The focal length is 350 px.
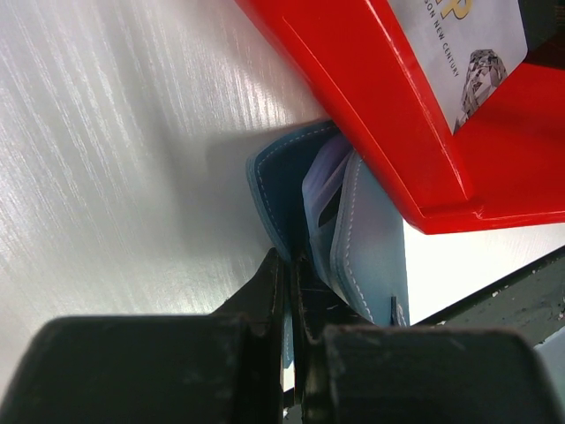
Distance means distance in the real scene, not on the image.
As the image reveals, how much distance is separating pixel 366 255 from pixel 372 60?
0.181 feet

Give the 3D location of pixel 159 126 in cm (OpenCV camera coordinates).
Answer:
(-4.0, -2.7, 10.8)

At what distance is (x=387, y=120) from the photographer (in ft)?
0.326

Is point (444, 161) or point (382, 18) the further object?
point (444, 161)

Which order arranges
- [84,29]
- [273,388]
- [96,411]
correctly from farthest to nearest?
[84,29]
[273,388]
[96,411]

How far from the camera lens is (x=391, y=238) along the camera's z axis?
5.01 inches

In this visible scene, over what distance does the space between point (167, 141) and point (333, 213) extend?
0.058 metres

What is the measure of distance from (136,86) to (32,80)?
25 millimetres

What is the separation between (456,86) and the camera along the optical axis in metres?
0.129

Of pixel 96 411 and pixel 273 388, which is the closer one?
pixel 96 411

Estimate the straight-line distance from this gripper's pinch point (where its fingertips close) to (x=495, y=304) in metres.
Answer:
0.212

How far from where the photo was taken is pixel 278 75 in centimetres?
11.7

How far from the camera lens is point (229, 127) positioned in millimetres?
118

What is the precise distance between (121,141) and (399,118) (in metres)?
0.083

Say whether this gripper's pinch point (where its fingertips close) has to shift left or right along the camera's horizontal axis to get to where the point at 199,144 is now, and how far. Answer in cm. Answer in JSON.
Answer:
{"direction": "left", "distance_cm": 3.0}

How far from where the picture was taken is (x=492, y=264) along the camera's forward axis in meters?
0.244

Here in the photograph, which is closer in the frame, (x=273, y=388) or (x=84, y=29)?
(x=273, y=388)

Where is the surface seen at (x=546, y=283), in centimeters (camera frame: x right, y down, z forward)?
(22.5, 6.2, 29.7)

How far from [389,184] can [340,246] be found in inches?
1.52

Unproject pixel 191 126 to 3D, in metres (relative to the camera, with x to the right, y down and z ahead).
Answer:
(-0.031, -0.028, 0.112)

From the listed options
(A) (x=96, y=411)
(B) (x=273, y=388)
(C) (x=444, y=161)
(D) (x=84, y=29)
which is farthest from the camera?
(C) (x=444, y=161)

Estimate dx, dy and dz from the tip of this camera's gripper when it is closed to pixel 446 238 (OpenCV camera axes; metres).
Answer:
(0.094, -0.004, 0.056)

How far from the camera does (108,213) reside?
112 millimetres

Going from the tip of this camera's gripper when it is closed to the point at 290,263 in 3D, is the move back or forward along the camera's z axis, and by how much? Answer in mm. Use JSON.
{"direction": "back", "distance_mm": 28}

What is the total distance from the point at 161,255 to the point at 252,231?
36 millimetres

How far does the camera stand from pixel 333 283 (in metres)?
0.098

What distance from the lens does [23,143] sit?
3.70 inches
